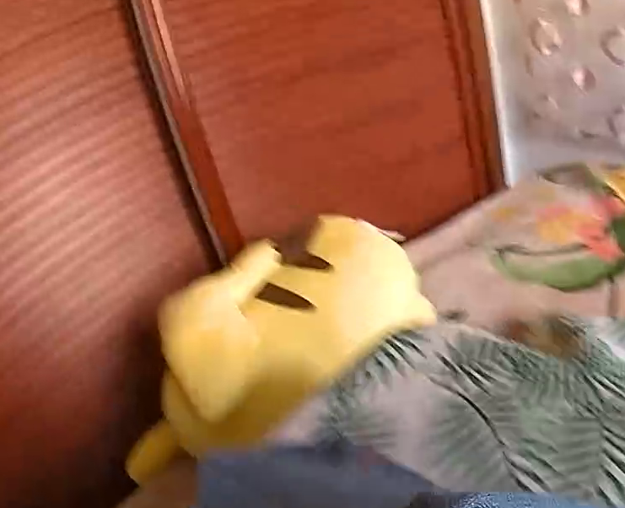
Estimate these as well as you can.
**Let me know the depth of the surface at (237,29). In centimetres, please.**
72.5

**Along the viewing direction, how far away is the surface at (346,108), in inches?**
34.9

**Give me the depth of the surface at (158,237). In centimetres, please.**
74.0

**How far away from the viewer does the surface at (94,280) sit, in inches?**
26.8

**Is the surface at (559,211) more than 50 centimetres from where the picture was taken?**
Yes

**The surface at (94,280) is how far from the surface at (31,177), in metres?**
0.171

